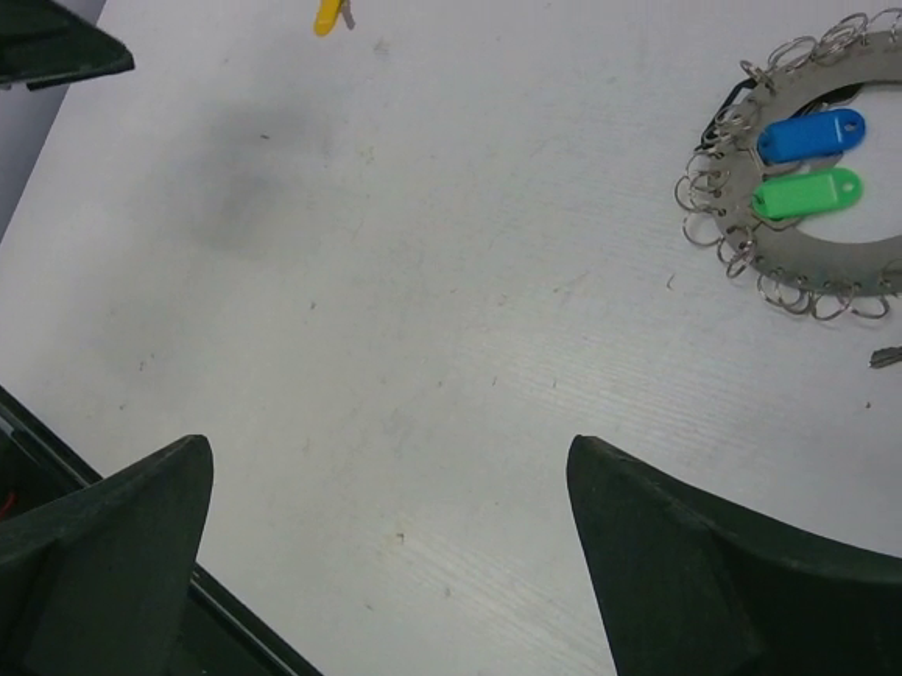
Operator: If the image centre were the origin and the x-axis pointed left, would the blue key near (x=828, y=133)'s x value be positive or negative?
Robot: negative
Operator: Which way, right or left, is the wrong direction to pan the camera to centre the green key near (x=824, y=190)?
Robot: left
